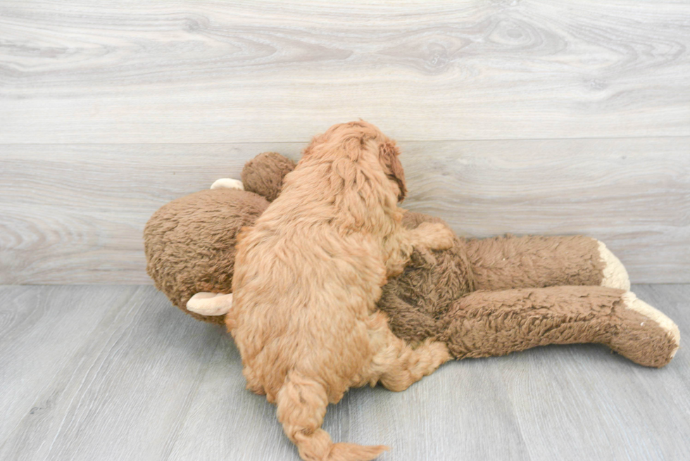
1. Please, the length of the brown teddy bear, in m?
0.560m
